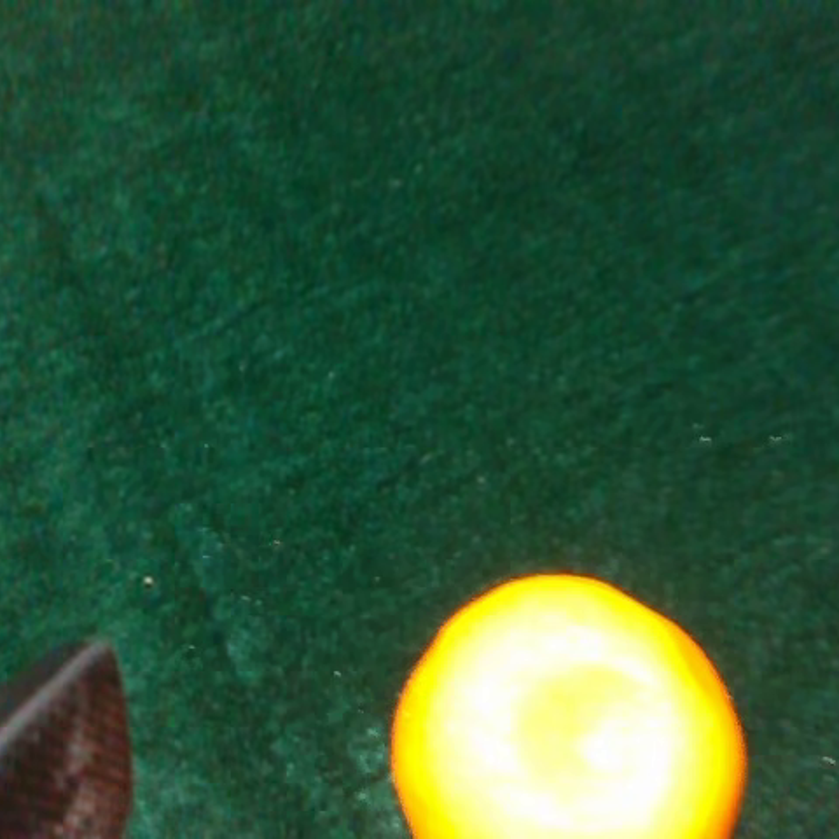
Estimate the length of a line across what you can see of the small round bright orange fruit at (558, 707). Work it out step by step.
Physical size ≈ 7.1 cm
Edges: (397, 707), (731, 707)
Size in pixels = 731 - 397 = 334 px
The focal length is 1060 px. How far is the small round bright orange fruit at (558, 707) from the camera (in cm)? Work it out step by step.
Depth = focal length × physical size / size in pixels = 1060 × 7.1 / 334 = 22.5 cm
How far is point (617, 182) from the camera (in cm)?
30.9
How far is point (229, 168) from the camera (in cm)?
30.9
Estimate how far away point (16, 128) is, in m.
0.313
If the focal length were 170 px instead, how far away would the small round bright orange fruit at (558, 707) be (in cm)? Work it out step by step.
Depth = focal length × physical size / size in pixels = 170 × 7.1 / 334 = 3.6 cm
